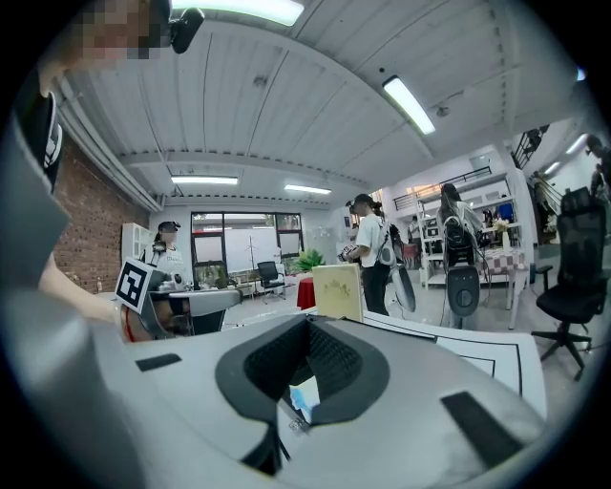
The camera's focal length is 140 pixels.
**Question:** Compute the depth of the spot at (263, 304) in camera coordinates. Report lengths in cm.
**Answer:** 328.4

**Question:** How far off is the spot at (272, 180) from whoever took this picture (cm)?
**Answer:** 337.5

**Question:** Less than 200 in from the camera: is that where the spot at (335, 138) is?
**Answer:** Yes

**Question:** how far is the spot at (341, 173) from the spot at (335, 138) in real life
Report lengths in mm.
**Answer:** 1249

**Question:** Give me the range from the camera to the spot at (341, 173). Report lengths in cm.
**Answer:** 336.0

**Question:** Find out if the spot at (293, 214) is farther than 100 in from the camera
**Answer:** Yes

